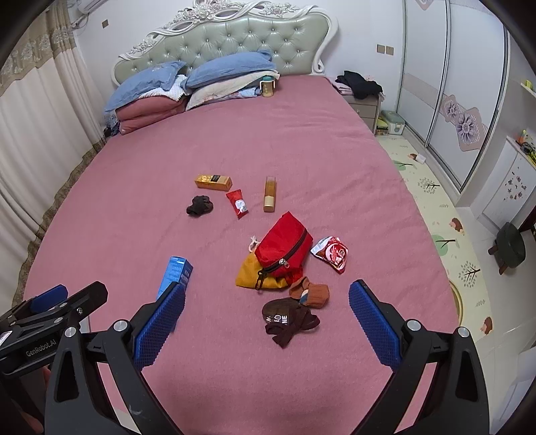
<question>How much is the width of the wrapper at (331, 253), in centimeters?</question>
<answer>Around 8 cm, I'd say.</answer>
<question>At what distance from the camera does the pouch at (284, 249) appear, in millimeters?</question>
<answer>Around 410 mm.</answer>
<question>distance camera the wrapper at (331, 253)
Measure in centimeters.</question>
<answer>The camera is 44 cm from the wrapper at (331, 253).</answer>
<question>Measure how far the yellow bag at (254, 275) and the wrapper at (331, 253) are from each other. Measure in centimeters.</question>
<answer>Estimated: 18 cm.</answer>
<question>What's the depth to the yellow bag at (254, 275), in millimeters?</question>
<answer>The depth is 434 mm.</answer>
